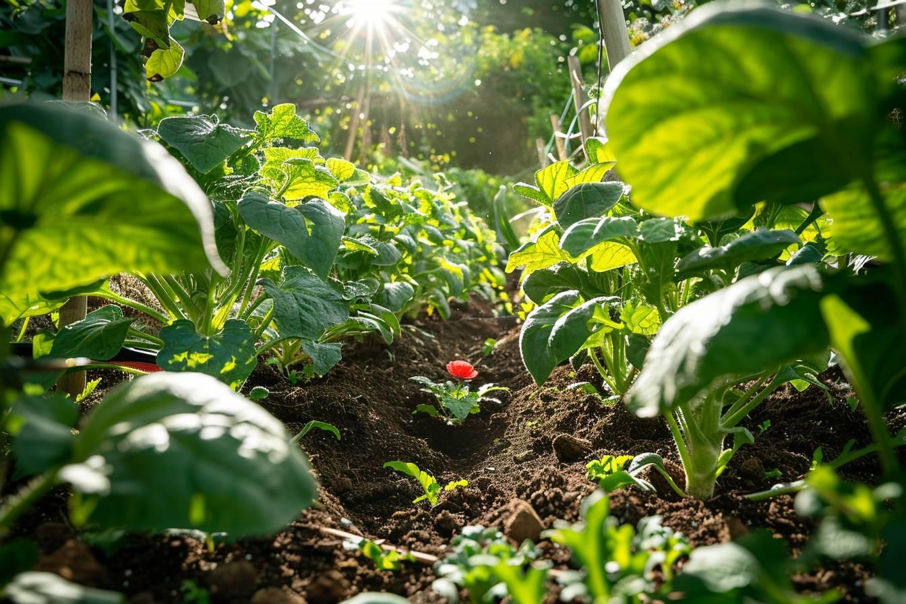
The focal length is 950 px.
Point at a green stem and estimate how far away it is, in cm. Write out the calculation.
Position in the image: (679, 442)
Edge pixels: (669, 411), (687, 495)
Size in the image = sqrt((687 - 669)^2 + (495 - 411)^2) = 86 px
Physical size: about 8.2 cm
Depth = focal length * physical size / size in the image = 950 * 8.2 / 86 = 90.6 cm
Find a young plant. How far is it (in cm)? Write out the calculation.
Position in the image: (456, 394)
Edge pixels: (416, 408), (507, 387)
Size in the image = sqrt((507 - 416)^2 + (408 - 387)^2) = 93 px
Physical size: about 13.7 cm
Depth = focal length * physical size / size in the image = 950 * 13.7 / 93 = 139.9 cm
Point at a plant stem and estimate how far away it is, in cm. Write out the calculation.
Position in the image: (134, 305)
Edge pixels: (92, 293), (170, 319)
Size in the image = sqrt((170 - 92)^2 + (319 - 293)^2) = 82 px
Physical size: about 9.6 cm
Depth = focal length * physical size / size in the image = 950 * 9.6 / 82 = 111.2 cm
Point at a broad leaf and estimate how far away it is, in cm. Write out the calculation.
Position in the image: (186, 460)
Edge pixels: (75, 449), (309, 472)
Size in the image = sqrt((309 - 75)^2 + (472 - 449)^2) = 235 px
Physical size: about 15.5 cm
Depth = focal length * physical size / size in the image = 950 * 15.5 / 235 = 62.7 cm
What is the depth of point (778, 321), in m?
0.634
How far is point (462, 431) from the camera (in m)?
1.402
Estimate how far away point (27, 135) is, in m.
0.607
